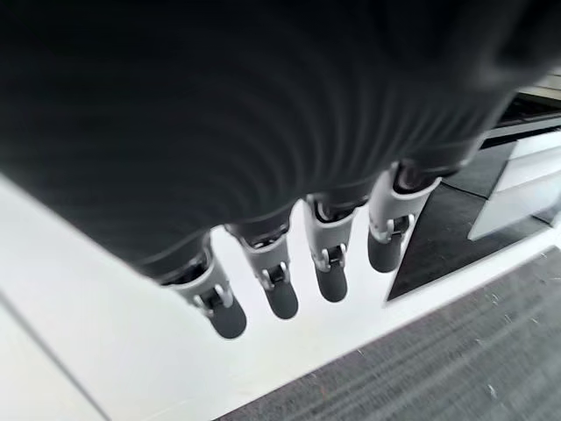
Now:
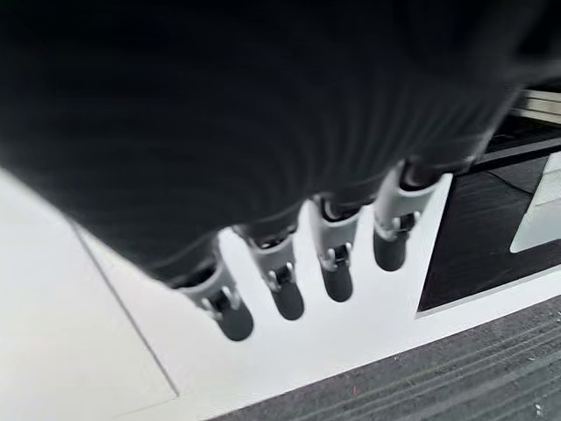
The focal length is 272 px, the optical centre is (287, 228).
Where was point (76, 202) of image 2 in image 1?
on the gripper
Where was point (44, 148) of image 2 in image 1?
on the gripper
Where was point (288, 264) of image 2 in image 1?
on the gripper
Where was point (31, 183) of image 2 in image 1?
on the gripper
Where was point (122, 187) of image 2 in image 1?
on the gripper
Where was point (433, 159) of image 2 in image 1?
on the gripper
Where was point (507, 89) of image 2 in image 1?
on the gripper
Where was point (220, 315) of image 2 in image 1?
on the gripper
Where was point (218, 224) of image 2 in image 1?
on the gripper
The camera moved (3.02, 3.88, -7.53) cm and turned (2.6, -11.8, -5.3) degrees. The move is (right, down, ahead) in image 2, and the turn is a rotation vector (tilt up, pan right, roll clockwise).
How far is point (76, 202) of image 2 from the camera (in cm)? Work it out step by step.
Same point in image 1: it moves with the camera, so can't triangulate
Depth by eye ≈ 4.9 cm
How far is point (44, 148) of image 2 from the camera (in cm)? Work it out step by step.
Same point in image 1: it moves with the camera, so can't triangulate
Depth by eye ≈ 4.1 cm
